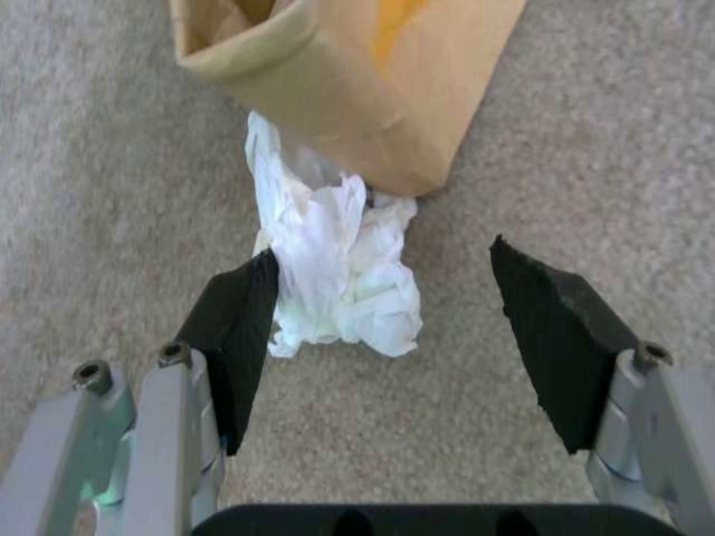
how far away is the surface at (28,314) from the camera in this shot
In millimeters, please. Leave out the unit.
177

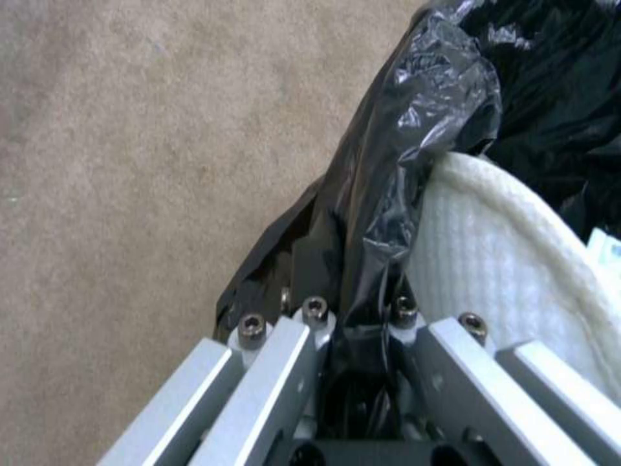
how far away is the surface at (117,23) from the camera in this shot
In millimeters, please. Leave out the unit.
549

